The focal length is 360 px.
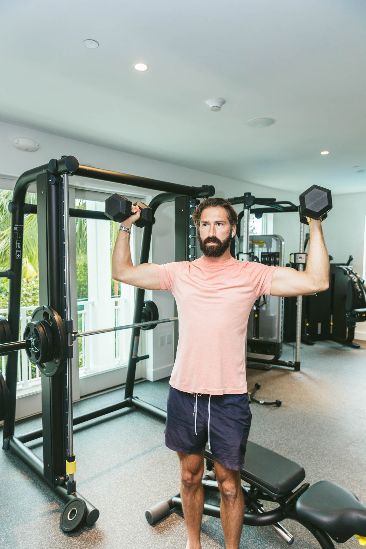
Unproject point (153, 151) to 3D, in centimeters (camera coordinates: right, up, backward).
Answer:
(-29, 120, -350)

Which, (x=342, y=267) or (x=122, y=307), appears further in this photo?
(x=342, y=267)

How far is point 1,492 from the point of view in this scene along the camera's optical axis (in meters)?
2.10

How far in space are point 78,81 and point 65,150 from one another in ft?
3.66

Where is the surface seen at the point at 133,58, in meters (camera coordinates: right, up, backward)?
(-0.25, 1.08, -1.79)

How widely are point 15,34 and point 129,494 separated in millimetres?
2438

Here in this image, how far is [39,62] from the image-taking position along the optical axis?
1.81 meters

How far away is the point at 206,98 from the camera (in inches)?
89.4

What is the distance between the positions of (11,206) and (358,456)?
2.87 m

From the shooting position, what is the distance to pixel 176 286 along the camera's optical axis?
1.61 meters

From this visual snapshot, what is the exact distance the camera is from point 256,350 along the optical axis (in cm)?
453

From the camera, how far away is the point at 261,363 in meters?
4.55

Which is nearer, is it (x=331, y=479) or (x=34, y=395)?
(x=331, y=479)

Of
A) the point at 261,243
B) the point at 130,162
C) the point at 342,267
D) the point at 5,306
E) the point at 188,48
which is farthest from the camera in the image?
the point at 342,267

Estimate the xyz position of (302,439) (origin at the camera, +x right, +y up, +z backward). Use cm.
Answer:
(91, -126, -273)

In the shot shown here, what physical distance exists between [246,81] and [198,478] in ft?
6.80

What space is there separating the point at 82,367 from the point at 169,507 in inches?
76.8

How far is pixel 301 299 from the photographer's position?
170 inches

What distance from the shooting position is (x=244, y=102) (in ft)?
7.67

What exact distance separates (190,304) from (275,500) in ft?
3.22

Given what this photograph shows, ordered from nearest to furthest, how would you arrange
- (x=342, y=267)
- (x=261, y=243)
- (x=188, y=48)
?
(x=188, y=48)
(x=261, y=243)
(x=342, y=267)

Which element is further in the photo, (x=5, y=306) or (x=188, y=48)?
(x=5, y=306)

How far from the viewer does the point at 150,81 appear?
2.03 m
